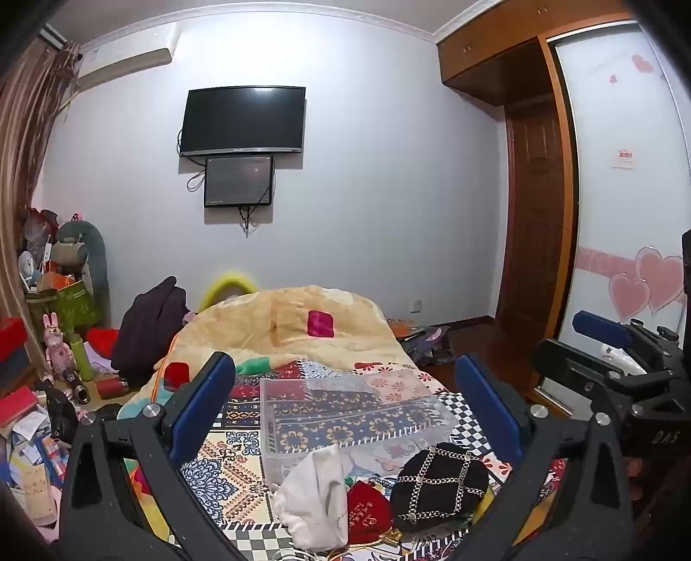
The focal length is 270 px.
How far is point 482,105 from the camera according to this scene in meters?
1.752

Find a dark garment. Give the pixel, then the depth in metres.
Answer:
[151, 328], 0.671 metres

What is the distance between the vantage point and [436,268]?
6.333 feet

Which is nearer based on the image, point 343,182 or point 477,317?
point 343,182

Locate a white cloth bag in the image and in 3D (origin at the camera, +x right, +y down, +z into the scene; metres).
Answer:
(315, 501), at (-0.029, 0.214, 0.187)

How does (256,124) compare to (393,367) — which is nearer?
(393,367)

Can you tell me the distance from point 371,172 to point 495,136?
4.392 feet

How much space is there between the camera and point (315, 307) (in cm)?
85.1

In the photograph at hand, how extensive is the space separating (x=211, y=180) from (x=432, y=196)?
1470 millimetres

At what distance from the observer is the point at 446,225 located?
73.84 inches

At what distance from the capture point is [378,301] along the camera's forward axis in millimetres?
1842

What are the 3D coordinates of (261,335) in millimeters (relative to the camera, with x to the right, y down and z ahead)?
(-252, 170, 746)

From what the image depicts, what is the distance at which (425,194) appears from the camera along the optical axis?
176.5cm

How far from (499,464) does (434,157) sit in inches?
74.80

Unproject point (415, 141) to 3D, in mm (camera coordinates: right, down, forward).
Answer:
(489, -968, 1651)

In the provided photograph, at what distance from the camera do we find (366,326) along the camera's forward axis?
883mm

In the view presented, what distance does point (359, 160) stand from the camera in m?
1.574

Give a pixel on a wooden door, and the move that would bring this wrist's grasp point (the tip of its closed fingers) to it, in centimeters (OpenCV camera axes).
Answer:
[536, 216], offset (149.1, -52.3, 152.5)

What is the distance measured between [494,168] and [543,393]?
1.823 m

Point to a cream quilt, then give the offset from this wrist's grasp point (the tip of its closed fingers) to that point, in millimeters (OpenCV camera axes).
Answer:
[302,328], offset (-131, 118, 662)

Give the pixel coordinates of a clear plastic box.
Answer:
(346, 414)

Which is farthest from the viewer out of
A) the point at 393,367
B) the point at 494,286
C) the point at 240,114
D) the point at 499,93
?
the point at 494,286

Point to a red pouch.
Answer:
(367, 514)
